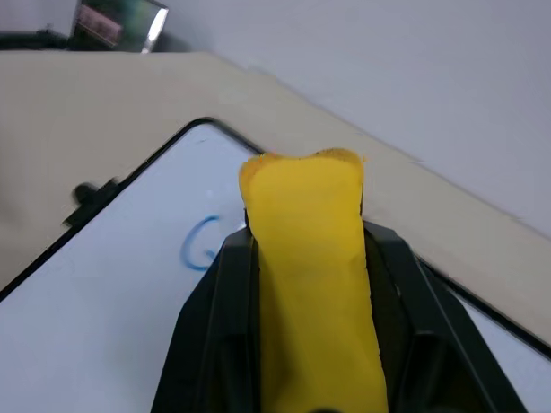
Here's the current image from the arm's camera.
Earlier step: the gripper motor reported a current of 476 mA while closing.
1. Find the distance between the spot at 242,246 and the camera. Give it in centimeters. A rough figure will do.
8 cm
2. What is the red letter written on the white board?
The writing is blue, not red.
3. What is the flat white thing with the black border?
It looks like a whiteboard.
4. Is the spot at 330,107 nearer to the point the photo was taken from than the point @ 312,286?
No
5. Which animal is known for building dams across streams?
Beavers are known for building dams across streams.
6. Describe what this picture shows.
A black gripper holds a yellow object in front of a black-edged white board with a blue mark on it, with a beige surface and a pale wall behind.
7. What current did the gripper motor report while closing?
The gripper motor reported 476 mA.
